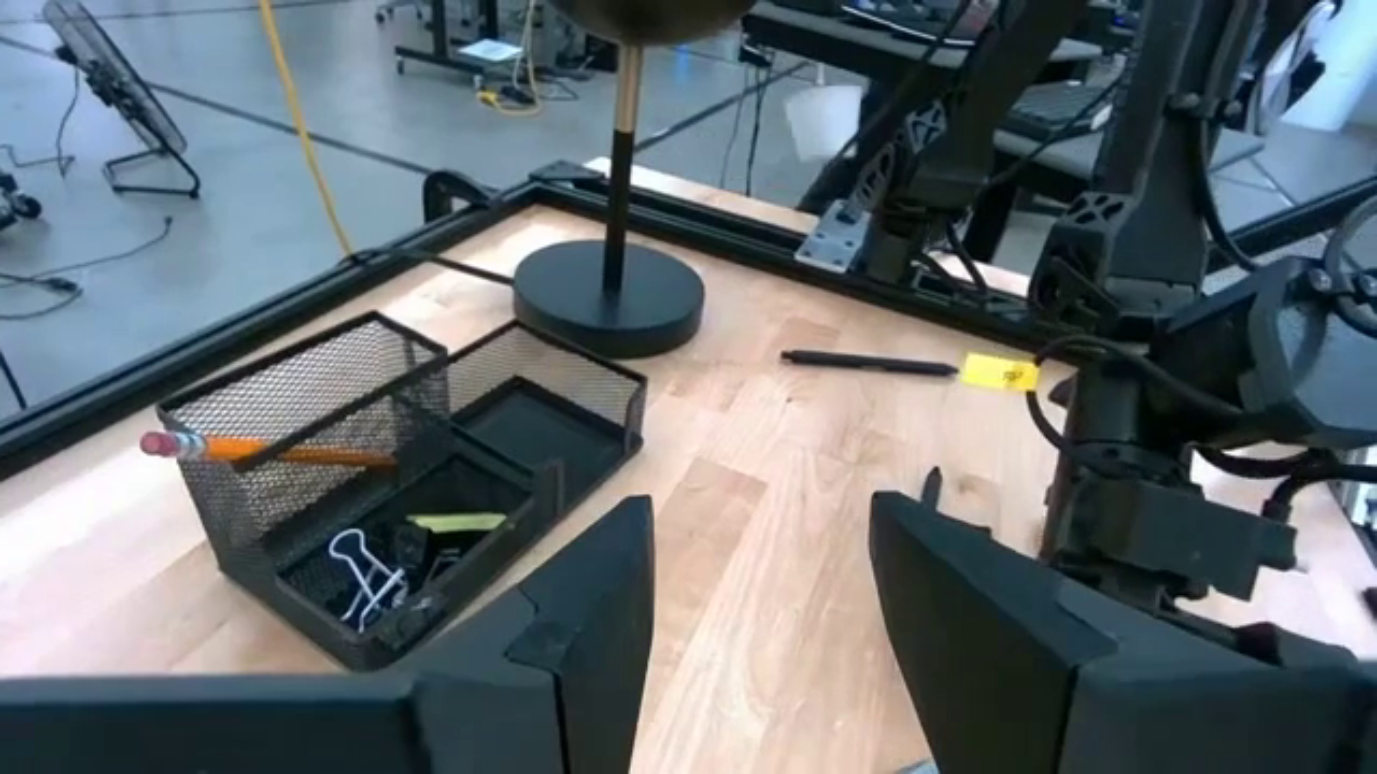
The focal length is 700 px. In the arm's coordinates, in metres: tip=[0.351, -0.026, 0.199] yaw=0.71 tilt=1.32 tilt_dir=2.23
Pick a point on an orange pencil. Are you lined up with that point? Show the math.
Orange pencil: pixel (164, 443)
Spot straight below the gripper: below the image
Offset right in the image ≈ -0.167 m
Offset up in the image ≈ 0.093 m
Image right, in the arm's axes = (cos(yaw), sin(yaw)) = (cos(0.71), sin(0.71)) = (0.758, 0.652)
Image up, in the arm's axes = (-sin(yaw), cos(yaw)) = (-0.652, 0.758)
Move = offset right · image right + offset up · image up = -0.167 · (0.758, 0.652) + 0.093 · (-0.652, 0.758) = (-0.187, -0.038) m
New position = tip + move = (0.351, -0.026) + (-0.187, -0.038) = (0.164, -0.064) m
Distance to move = √((-0.187)² + (-0.038)²) = 0.191 m
Lined up (within 0.02 m)? 0.191 ≥ 0.02, so no
